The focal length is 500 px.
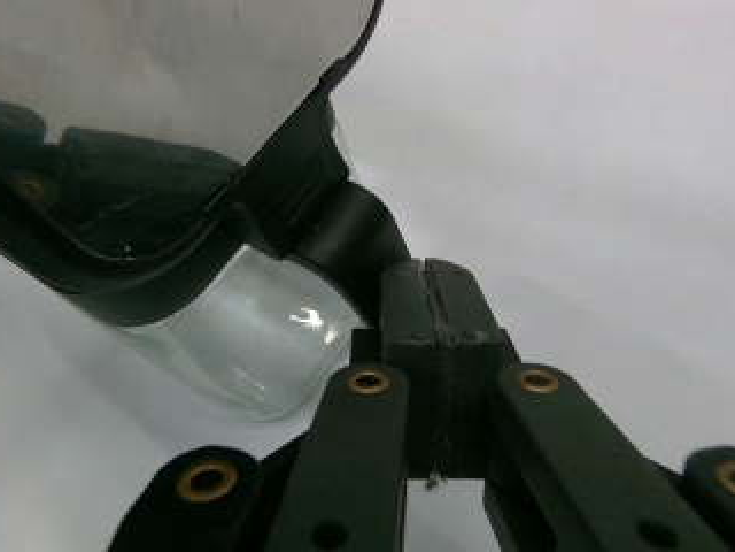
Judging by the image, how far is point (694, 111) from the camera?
0.180m

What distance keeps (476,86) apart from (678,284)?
121 mm

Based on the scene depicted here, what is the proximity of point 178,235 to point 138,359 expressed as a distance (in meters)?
0.126

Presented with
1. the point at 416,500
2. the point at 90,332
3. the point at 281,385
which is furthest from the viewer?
the point at 90,332

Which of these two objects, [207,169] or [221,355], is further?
[221,355]

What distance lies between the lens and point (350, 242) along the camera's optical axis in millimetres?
91

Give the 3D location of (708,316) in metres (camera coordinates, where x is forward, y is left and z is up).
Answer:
(0.138, -0.097, -0.011)

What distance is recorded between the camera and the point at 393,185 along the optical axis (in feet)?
0.643

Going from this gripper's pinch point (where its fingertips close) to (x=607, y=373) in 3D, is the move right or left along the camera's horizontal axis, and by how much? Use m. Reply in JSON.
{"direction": "right", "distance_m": 0.054}

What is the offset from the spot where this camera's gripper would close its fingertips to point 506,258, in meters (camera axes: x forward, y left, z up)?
(0.053, -0.034, 0.012)

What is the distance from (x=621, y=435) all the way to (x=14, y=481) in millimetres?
185

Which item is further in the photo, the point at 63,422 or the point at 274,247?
the point at 63,422

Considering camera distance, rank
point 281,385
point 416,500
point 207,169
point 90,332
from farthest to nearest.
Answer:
1. point 90,332
2. point 281,385
3. point 416,500
4. point 207,169

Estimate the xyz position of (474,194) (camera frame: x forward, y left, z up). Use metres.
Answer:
(0.184, -0.040, 0.030)

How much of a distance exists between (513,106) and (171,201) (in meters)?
0.172

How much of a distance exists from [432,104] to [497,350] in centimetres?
16.8

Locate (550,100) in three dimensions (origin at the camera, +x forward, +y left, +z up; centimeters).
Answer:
(20.1, -7.5, 7.2)

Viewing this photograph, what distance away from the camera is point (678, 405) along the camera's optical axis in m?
0.127

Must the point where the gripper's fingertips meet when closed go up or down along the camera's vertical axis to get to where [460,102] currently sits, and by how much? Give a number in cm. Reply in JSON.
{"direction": "up", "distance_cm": 8.1}

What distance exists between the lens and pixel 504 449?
0.071 metres

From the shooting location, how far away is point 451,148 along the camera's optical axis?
20.0 centimetres

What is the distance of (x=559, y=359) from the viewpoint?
0.141 metres

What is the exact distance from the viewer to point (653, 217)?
0.524ft

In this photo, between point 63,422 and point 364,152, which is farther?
point 364,152

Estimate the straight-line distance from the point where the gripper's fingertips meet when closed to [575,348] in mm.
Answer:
58

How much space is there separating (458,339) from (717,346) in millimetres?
102

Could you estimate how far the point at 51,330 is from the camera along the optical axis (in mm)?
198
